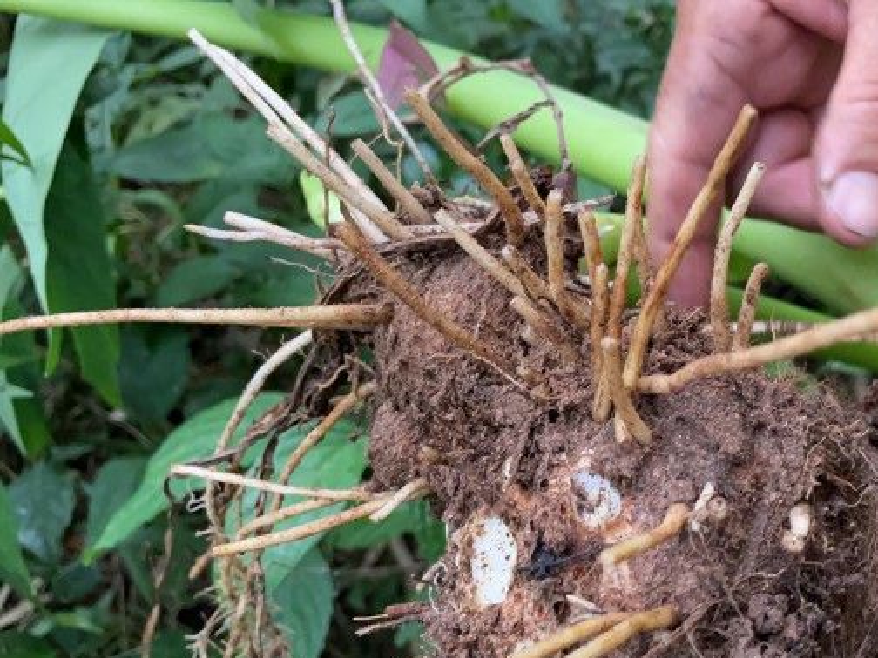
In the actual world, the broad green leaf at pixel <82, 270> is how far from the pale cut stem end at pixel <727, 256>, in mm? Number only. -> 245
So how far away from us is the pale cut stem end at pixel <727, 256> in this picture, in mm? Number only. -> 316
What's the camera depth reading for the clump of soil at pixel <636, 484>, in mm? Number only. -> 307
For the spot at <466, 563> and the spot at <835, 169>, which is farther from the camera? -> spot at <835, 169>
Looking at this photo, what's the depth of the spot at <864, 256>, in mm? Number only. -> 426
How far away from the viewer does the broad green leaf at pixel <82, 270> sit, in mm? Number only. -> 479
The spot at <796, 413> — depth, in mm? Number only. -> 315
